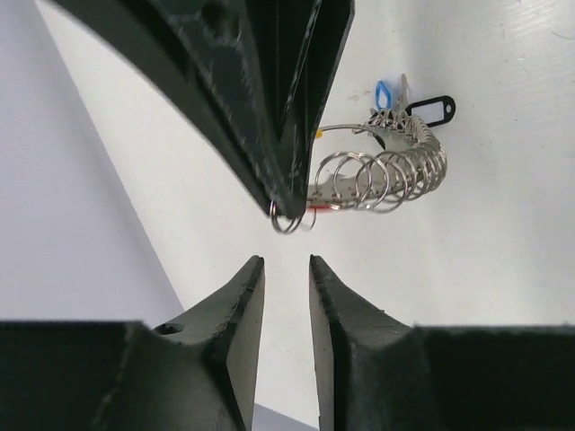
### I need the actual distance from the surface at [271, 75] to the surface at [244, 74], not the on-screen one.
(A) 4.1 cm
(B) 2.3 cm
B

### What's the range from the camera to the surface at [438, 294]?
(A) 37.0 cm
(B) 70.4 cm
A

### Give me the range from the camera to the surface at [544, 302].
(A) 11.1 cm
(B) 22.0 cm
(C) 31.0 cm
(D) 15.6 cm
C

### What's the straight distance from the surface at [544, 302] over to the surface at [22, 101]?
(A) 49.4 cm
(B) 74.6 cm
B

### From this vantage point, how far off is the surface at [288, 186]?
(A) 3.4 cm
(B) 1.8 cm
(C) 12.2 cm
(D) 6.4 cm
C

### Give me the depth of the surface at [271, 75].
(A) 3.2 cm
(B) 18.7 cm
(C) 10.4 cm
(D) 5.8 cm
C

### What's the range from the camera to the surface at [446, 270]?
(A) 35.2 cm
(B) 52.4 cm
A

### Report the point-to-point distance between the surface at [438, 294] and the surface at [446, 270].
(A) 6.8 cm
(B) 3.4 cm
B

